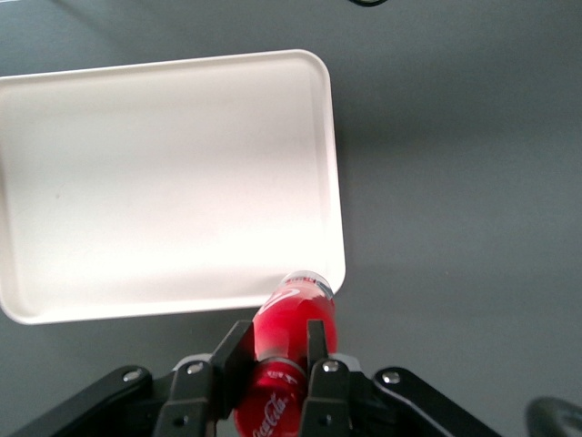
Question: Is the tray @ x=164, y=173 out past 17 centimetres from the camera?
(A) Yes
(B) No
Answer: A

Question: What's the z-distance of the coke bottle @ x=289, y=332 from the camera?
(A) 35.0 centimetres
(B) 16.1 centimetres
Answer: B

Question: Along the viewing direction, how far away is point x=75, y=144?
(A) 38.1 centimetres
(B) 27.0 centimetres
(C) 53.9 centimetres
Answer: A

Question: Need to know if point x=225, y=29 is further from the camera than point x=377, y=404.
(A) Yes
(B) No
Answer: A

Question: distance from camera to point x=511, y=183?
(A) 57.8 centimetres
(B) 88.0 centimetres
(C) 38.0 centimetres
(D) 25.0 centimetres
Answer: C

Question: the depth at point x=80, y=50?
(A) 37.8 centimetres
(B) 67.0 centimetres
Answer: A

